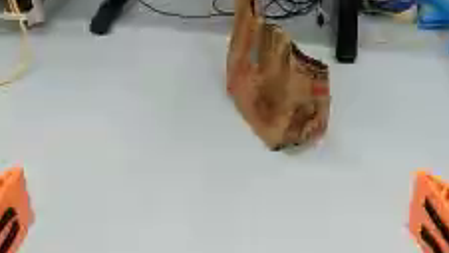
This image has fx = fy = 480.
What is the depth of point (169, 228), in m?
1.14
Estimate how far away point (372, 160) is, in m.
1.30
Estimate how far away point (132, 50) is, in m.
1.67
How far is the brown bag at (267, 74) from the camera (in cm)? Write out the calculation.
Actual size ~ 38.4 cm
Edge pixels: (231, 35), (322, 135)
Size in pixels = sqrt((322 - 231)**2 + (135 - 35)**2) = 135 px
Depth = focal length * actual size / size in pixels = 480 * 38.4 / 135 = 136.5 cm
